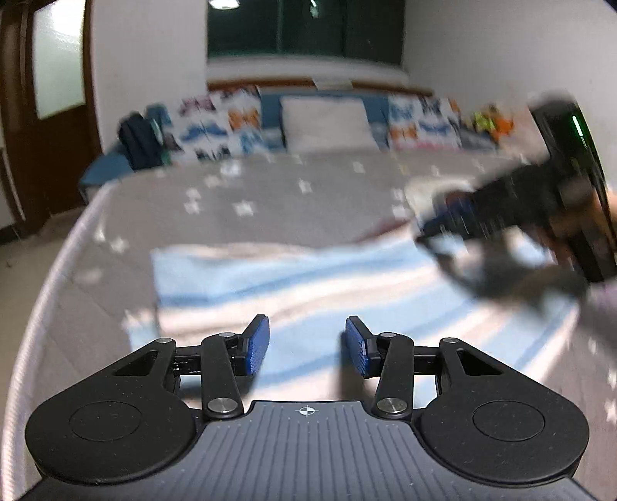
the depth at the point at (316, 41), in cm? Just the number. 220
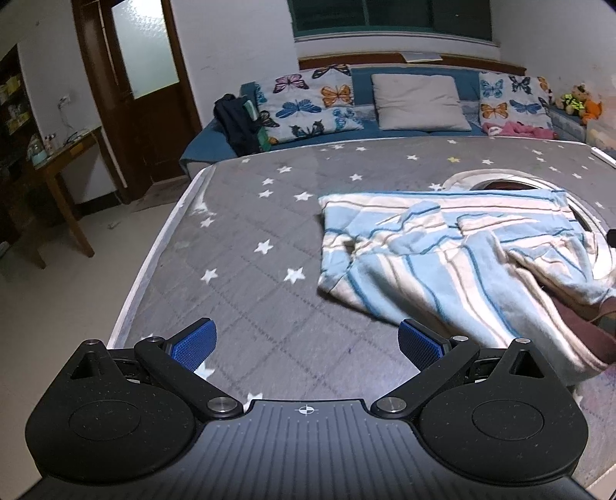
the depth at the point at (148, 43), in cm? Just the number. 167
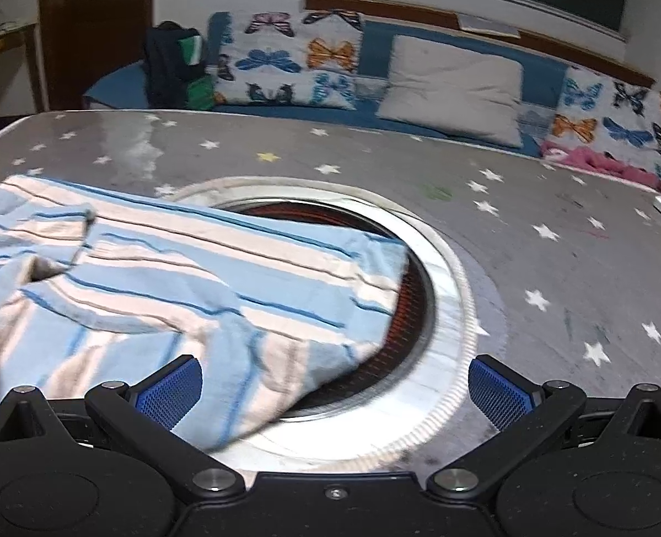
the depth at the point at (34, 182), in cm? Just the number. 37
